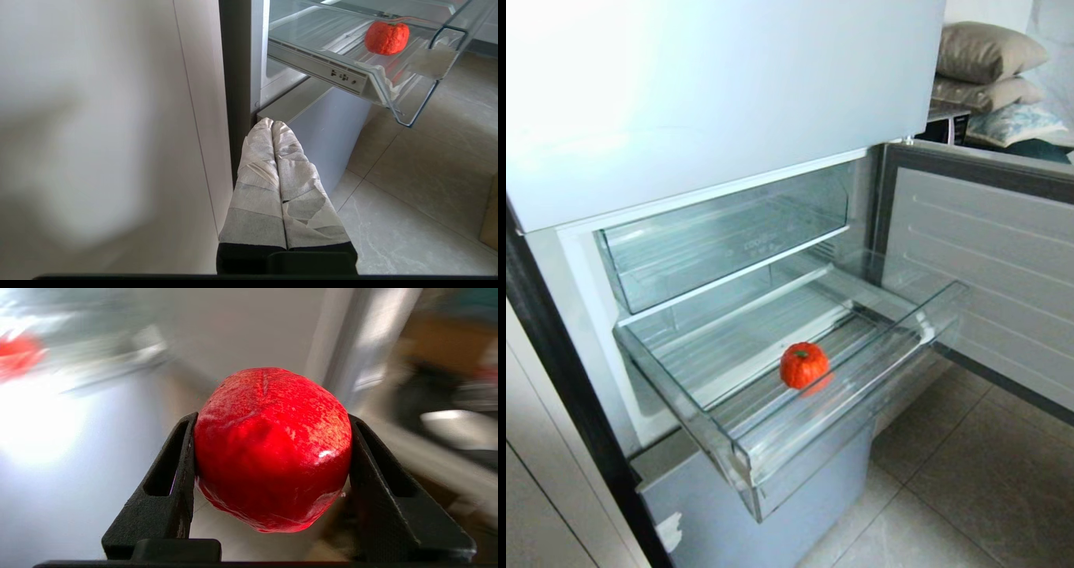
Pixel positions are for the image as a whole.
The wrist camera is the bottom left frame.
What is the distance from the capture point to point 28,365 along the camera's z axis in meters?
0.43
